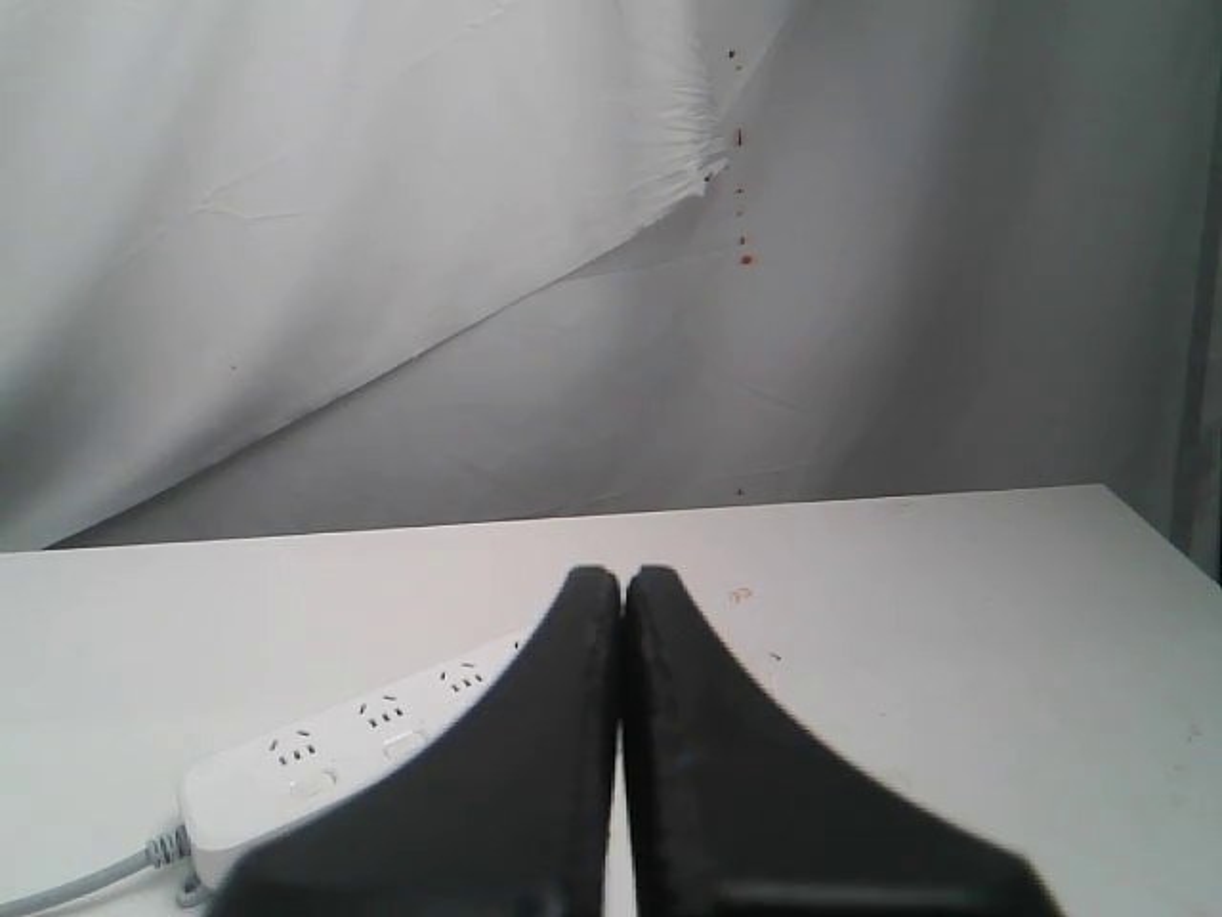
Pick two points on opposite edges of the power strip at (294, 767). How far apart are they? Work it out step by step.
Actual size ≈ 16.2 cm
Opposite edges: (189, 837), (481, 646)
Size in pixels = √((481 - 189)² + (837 - 646)²) = 349 px
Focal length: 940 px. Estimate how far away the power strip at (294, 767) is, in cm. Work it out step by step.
Distance = focal length × actual size / size in pixels = 940 × 16.2 / 349 = 43.6 cm
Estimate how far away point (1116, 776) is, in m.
0.42
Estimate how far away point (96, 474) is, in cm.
101.2
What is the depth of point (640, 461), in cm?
99.6
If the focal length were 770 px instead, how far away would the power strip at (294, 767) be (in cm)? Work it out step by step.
Distance = focal length × actual size / size in pixels = 770 × 16.2 / 349 = 35.7 cm
